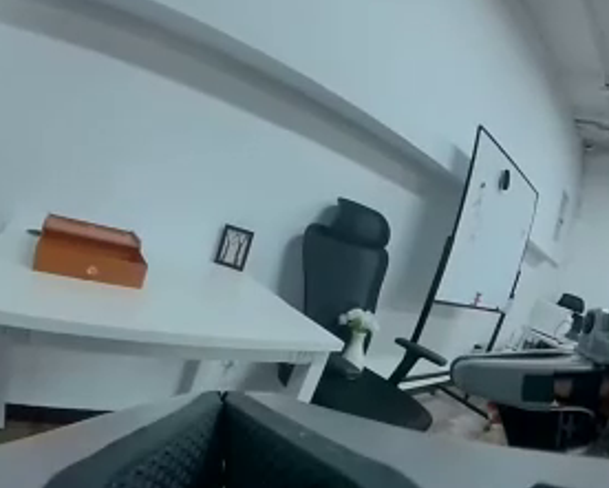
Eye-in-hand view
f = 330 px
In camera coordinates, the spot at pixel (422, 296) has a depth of 90.9 inches.
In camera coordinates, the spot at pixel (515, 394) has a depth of 8.5 inches.
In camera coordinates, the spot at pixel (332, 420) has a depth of 3.6 inches.
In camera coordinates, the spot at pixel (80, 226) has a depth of 30.4 inches.
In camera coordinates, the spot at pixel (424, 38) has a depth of 61.0 inches.
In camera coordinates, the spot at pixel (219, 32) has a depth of 36.6 inches.
